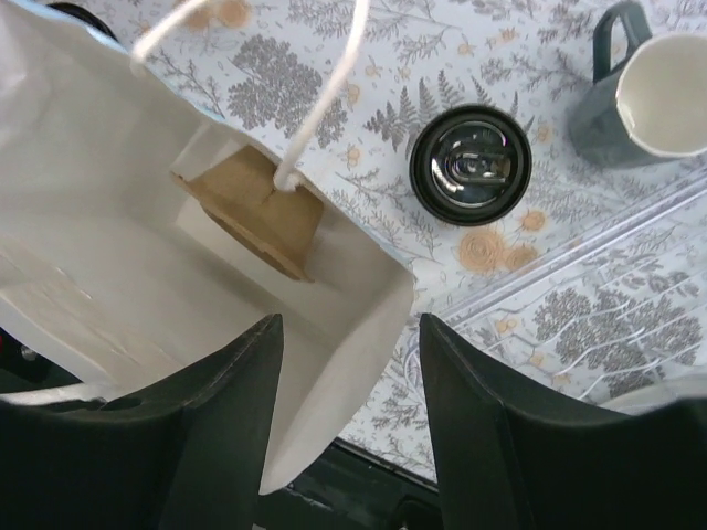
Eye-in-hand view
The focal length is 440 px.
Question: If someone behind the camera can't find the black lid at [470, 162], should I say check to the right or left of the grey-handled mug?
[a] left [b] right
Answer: a

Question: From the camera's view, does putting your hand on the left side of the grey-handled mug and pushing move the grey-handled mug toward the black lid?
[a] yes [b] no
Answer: b

